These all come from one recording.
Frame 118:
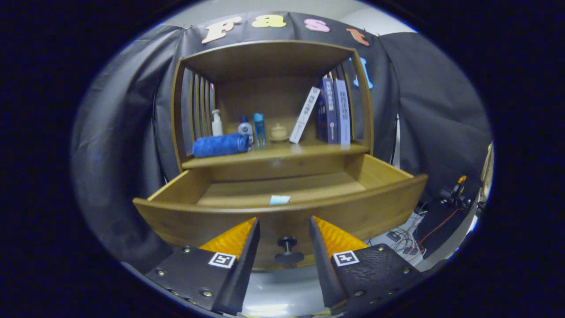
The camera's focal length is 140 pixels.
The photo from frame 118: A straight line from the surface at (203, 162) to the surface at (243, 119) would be 31.4 cm long.
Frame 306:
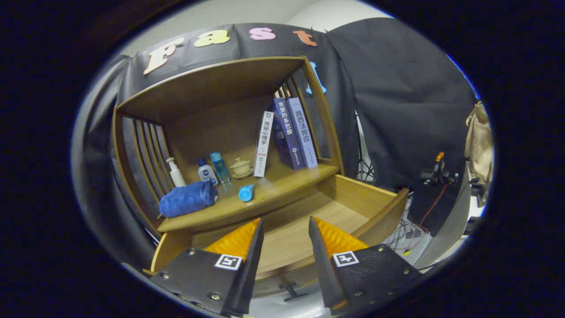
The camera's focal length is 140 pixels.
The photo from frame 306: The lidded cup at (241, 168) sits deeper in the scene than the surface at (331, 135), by 14.5 cm.
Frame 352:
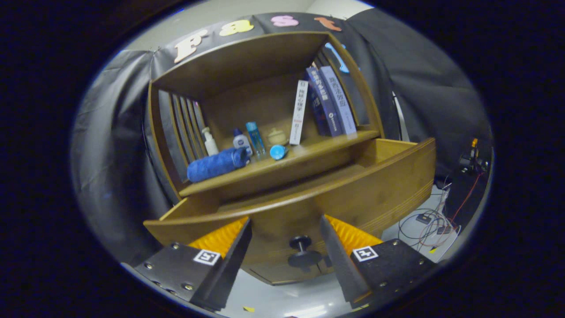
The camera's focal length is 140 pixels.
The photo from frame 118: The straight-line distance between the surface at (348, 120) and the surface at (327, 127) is 7.6 cm.
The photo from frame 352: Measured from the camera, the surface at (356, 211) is 14.9 cm away.
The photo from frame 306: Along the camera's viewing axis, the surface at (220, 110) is 54.7 cm out.
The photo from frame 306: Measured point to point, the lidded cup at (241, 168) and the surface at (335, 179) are 32.5 cm apart.
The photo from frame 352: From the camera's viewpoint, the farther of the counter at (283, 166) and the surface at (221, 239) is the counter at (283, 166).
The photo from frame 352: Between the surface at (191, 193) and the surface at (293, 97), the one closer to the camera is the surface at (191, 193).
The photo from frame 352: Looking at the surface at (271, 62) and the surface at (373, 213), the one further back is the surface at (271, 62).
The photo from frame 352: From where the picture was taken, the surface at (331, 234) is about 10.5 cm away.
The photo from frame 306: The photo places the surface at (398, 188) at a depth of 101.9 cm.
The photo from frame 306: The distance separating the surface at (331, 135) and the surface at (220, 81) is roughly 37.7 cm.
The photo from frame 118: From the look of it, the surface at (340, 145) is 41.5 cm from the camera.
